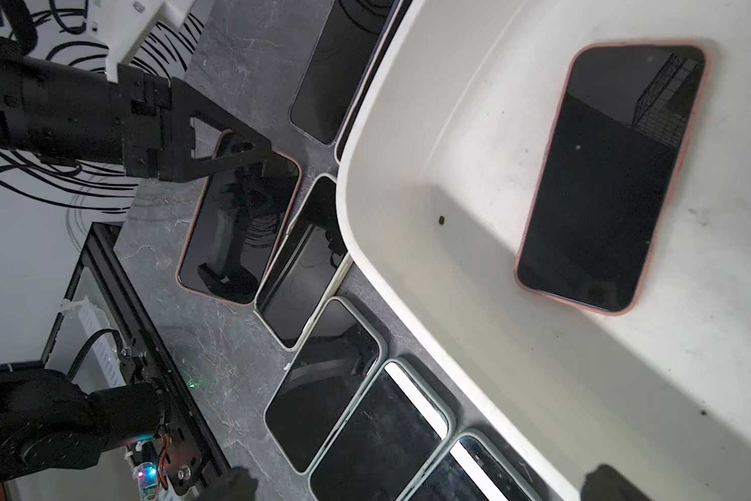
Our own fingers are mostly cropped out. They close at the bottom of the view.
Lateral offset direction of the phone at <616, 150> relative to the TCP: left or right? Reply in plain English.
To line up with the phone at <616, 150>, the gripper must shift right.
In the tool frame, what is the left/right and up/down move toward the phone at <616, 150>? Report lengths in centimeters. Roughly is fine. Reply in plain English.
In the gripper's frame, pointing the fingers straight at the phone at <616, 150> calls for a shift of 12 centimeters to the right and 7 centimeters up.
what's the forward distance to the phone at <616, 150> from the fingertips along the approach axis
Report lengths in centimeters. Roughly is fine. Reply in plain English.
Only counting the approach direction, the phone at <616, 150> is forward of the fingertip plane by 16 centimeters.
